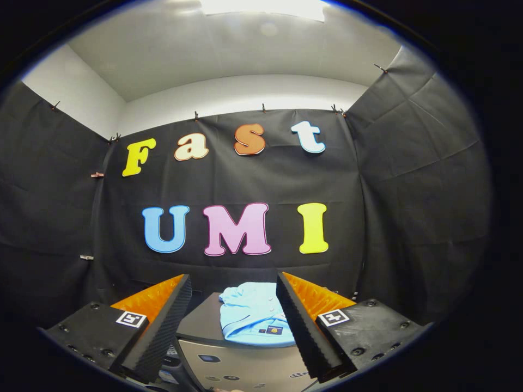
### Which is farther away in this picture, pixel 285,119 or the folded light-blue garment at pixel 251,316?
pixel 285,119

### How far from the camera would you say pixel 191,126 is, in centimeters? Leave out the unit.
115.6

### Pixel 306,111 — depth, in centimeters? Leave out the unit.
118.4

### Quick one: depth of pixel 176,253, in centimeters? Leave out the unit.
85.6

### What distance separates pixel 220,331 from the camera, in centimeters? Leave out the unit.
26.1

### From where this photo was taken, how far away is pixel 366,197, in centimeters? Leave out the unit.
93.4

